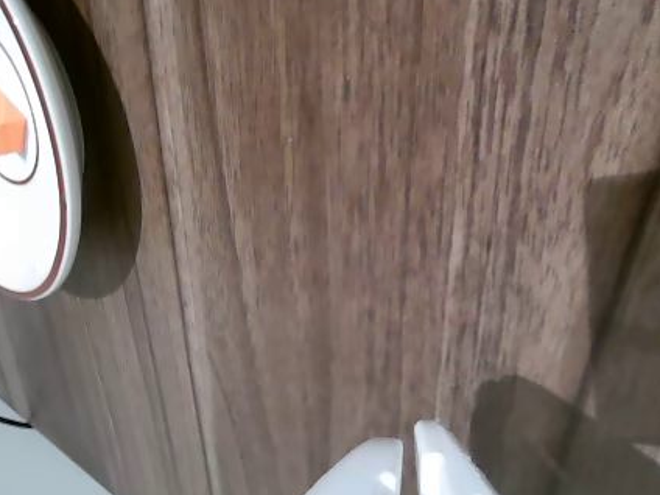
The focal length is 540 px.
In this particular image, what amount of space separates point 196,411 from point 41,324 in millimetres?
135

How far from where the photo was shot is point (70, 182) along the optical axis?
17.3 centimetres

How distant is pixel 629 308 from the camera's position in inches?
4.02

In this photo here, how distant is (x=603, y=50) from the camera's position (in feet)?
0.296

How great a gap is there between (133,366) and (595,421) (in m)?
0.205

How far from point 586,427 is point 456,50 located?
0.085 m

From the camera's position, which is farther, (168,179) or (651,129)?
(168,179)

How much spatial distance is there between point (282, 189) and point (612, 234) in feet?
0.278

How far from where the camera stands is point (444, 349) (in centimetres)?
13.4

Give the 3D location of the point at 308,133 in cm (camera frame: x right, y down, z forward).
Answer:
(-0.5, -2.9, 13.8)

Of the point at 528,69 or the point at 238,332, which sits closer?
the point at 528,69

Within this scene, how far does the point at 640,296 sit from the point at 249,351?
127mm

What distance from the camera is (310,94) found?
0.133 m

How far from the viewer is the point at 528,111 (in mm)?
101

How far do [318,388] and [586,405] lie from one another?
8.3cm

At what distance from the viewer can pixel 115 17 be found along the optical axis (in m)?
0.171

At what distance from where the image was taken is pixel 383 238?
5.29 inches

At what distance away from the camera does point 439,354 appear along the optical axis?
5.34 inches

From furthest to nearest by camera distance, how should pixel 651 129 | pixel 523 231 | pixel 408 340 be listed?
pixel 408 340, pixel 523 231, pixel 651 129

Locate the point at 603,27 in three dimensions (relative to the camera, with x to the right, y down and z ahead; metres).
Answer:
(0.046, -0.037, 0.089)

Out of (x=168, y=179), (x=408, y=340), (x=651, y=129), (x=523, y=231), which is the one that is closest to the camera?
(x=651, y=129)

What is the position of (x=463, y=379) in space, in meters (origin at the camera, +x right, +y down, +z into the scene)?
(0.033, 0.033, 0.134)

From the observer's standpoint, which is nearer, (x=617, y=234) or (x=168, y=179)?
(x=617, y=234)
